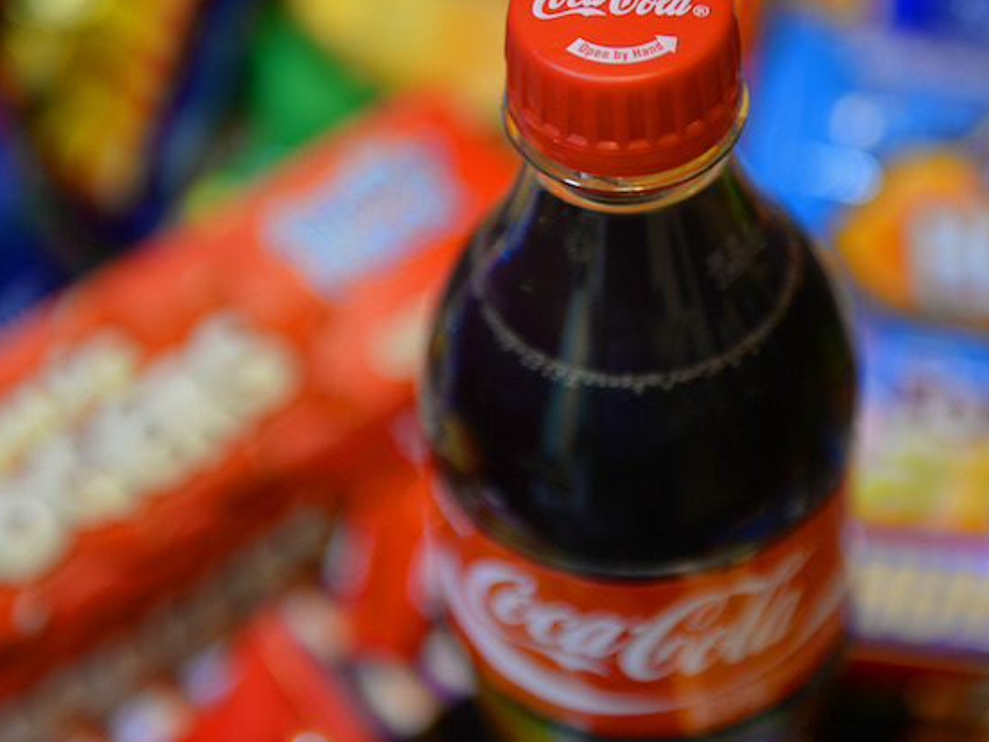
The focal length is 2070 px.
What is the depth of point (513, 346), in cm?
29.6
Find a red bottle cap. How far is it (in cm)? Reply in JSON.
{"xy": [622, 52], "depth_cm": 25.9}
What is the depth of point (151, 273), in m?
0.432
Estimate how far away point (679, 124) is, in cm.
26.1
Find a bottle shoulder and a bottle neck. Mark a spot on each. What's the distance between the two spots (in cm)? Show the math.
Bottle shoulder: at (640, 386), depth ≈ 28.9 cm
Bottle neck: at (629, 185), depth ≈ 27.1 cm
Difference in the image plane ≈ 2.7 cm
Depth difference = 28.9 - 27.1 = 1.8 cm
Total distance = √(difference in the image plane² + depth difference²) = √(2.7² + 1.8²) = 3.2 cm
